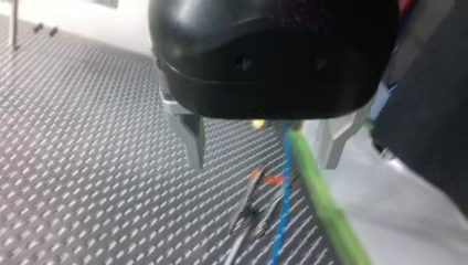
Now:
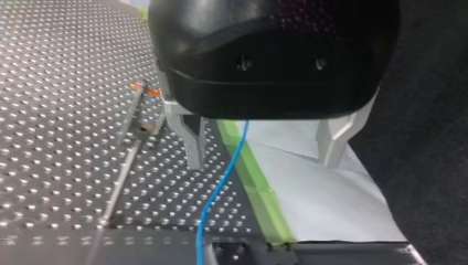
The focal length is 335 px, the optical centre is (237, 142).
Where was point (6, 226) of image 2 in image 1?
out of view
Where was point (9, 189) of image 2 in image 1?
out of view
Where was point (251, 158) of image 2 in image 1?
[352, 231]
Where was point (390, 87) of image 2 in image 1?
out of view
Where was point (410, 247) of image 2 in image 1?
out of view
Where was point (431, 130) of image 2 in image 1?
out of view
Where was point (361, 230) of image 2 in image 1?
out of view
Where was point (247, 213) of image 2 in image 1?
out of view
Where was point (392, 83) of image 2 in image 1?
out of view
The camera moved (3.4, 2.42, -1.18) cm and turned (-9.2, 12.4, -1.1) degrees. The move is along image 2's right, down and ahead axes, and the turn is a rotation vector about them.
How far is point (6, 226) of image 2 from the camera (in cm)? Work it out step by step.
In image 1: out of view, so can't triangulate
Estimated depth ≈ 29.1 cm
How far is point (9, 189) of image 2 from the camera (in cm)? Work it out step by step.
In image 1: out of view, so can't triangulate
Estimated depth ≈ 32.0 cm
